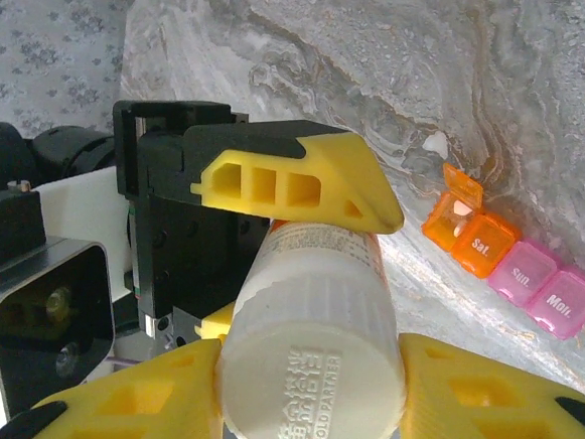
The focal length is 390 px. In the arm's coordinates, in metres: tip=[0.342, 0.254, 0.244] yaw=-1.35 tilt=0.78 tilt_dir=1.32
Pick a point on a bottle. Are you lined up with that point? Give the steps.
Bottle: at (311, 374)
Where the gripper would land, going straight down: (309, 356)
Gap right in the image ≈ 0.010 m
Gap up in the image ≈ 0.004 m
Image right, in the arm's axes = (cos(yaw), sin(yaw)) = (cos(-1.35), sin(-1.35)) = (0.219, -0.976)
Image up, in the arm's axes = (-sin(yaw), cos(yaw)) = (0.976, 0.219)
Move = gap right × image right + gap up × image up = 0.010 × (0.219, -0.976) + 0.004 × (0.976, 0.219) = (0.006, -0.009) m
New position = tip + move = (0.342, 0.254) + (0.006, -0.009) = (0.348, 0.245) m
Length of the move = √(0.006² + (-0.009)²) = 0.011 m
Lined up (within 0.02 m)? 0.011 < 0.02, so yes
